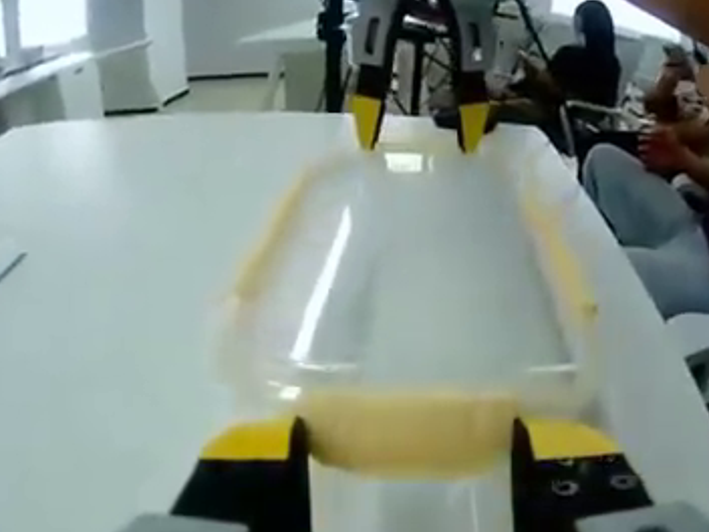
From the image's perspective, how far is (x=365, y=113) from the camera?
270 millimetres

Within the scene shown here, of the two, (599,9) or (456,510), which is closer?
(456,510)

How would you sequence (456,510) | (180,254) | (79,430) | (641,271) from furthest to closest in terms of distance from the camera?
(641,271) > (180,254) > (79,430) > (456,510)

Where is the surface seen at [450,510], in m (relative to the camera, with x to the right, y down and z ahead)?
(0.039, 0.112, 0.165)

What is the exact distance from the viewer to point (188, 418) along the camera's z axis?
20.9 cm

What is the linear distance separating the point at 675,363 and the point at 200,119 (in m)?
0.71

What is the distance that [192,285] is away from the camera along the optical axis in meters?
0.30

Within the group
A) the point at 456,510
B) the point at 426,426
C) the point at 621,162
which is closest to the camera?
the point at 426,426

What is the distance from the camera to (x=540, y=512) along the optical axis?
0.203ft

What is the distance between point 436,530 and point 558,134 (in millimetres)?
1638

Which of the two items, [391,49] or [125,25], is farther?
[125,25]

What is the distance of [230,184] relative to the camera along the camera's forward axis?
1.440 ft

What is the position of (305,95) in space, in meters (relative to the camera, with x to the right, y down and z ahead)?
(-0.336, -1.083, 2.563)

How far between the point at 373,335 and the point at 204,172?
351 mm

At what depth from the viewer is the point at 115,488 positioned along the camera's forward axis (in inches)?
6.64

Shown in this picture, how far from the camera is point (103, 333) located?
25.8 centimetres

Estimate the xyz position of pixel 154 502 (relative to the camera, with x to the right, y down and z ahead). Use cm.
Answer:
(-9.9, 11.6, 16.6)

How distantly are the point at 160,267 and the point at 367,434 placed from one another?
0.27 metres

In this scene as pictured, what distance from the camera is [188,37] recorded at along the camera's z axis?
4.35 m

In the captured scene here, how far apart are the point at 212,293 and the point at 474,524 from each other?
22.5cm

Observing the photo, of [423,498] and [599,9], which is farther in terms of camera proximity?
[599,9]

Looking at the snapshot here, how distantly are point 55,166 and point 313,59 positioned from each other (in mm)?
2149

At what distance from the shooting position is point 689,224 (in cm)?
71.8
